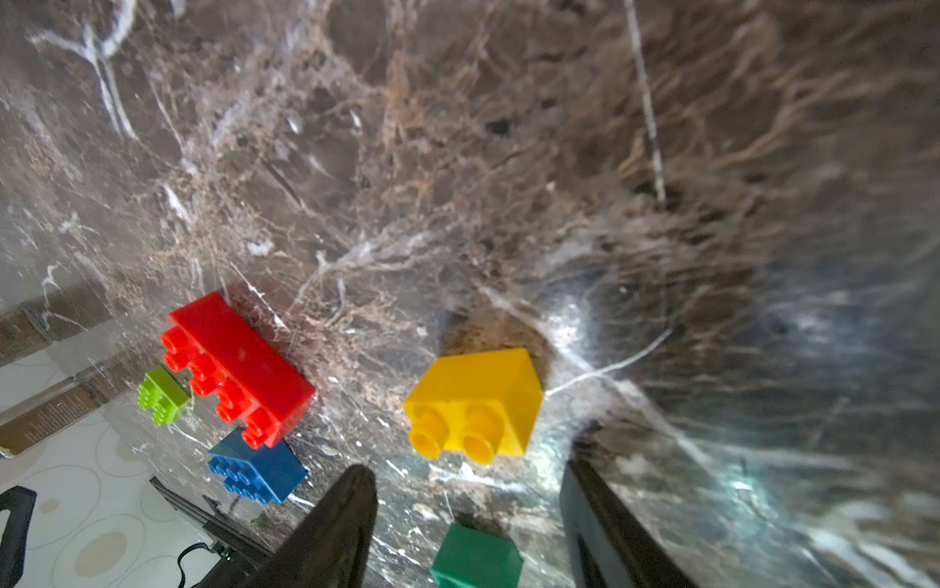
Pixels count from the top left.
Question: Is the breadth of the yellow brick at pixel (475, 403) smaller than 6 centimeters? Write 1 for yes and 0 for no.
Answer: 1

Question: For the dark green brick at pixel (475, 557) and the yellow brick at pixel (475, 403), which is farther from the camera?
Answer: The dark green brick.

